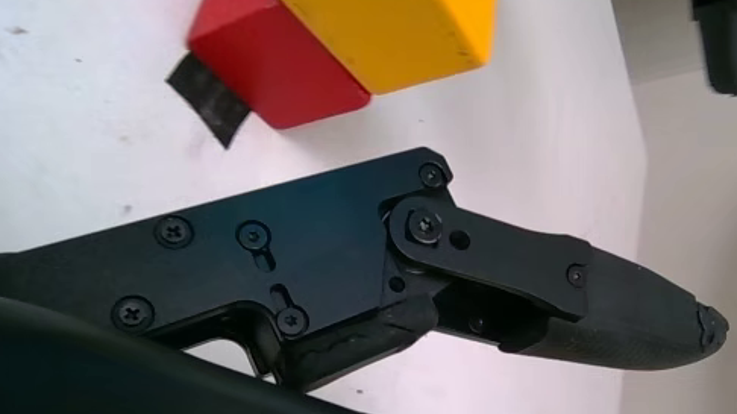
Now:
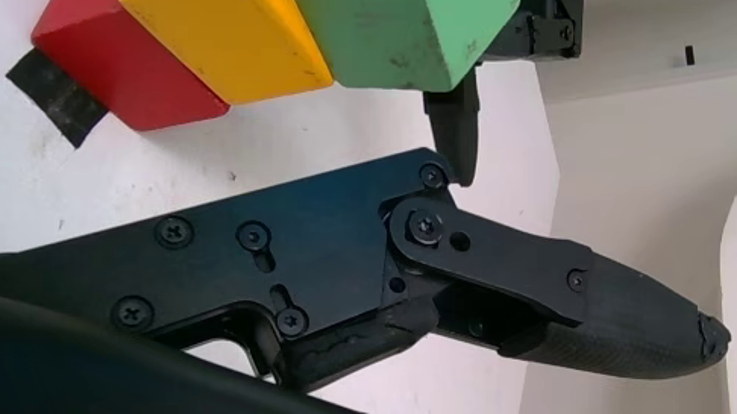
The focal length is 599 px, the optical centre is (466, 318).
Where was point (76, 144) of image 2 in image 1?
[225, 145]
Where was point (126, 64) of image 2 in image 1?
[275, 61]
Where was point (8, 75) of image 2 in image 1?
[167, 80]
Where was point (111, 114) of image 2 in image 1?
[253, 114]
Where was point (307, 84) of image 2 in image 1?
[456, 66]
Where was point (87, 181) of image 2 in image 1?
[235, 181]
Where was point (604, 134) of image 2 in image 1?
[687, 112]
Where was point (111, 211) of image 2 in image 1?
hidden
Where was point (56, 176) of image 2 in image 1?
[210, 178]
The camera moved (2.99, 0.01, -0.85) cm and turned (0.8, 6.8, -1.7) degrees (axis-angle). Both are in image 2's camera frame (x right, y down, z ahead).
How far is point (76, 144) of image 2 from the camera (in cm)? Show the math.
Match in image 1: (225, 145)
Lens distortion: small
With the camera's turn undone = (225, 145) rotated by (-0.8, -6.8, 1.7) degrees = (145, 136)
Parallax in x = 145 − 76 = 69 px
Pixels from centre = 145 − 466 = -321 px
Depth = (focal length × move right − pixels from centre × move ahead) / parallax = (599 × 2.99 − (-321) × (-0.85)) / 69 = (1791.01 − 272.85) / 69 = 1518.16 / 69 = 22.0 cm
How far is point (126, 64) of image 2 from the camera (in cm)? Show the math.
Match in image 1: (275, 61)
Lens distortion: small
With the camera's turn undone = (275, 61) rotated by (-0.8, -6.8, 1.7) degrees = (203, 53)
Parallax in x = 203 − 126 = 77 px
Pixels from centre = 203 − 466 = -263 px
Depth = (focal length × move right − pixels from centre × move ahead) / parallax = (599 × 2.99 − (-263) × (-0.85)) / 77 = (1791.01 − 223.55) / 77 = 1567.46 / 77 = 20.4 cm
